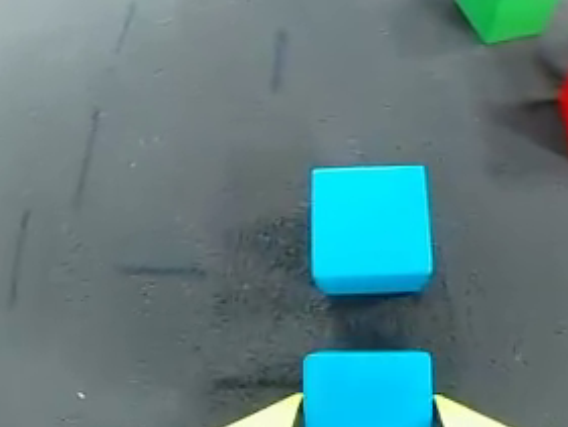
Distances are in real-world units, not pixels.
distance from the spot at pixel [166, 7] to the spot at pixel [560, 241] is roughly 20.6 cm
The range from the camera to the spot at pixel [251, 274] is 13.9 cm.
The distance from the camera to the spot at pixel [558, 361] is 10.9 cm.
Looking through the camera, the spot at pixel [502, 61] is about 14.9 cm away.
